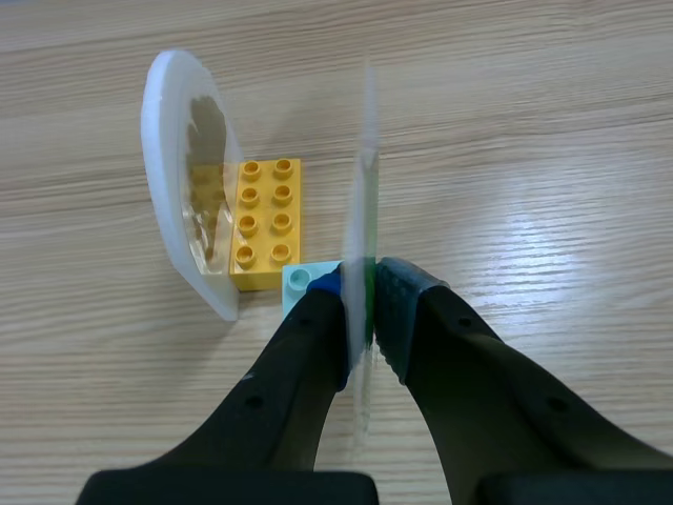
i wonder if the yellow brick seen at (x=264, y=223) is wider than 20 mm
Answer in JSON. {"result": true}
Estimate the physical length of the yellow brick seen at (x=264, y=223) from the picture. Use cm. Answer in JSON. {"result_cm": 6.7}
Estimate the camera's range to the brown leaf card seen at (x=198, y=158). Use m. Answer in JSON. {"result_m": 0.148}
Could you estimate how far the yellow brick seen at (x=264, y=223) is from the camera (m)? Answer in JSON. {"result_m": 0.193}
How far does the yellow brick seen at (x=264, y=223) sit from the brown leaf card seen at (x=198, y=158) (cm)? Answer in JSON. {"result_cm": 5.2}
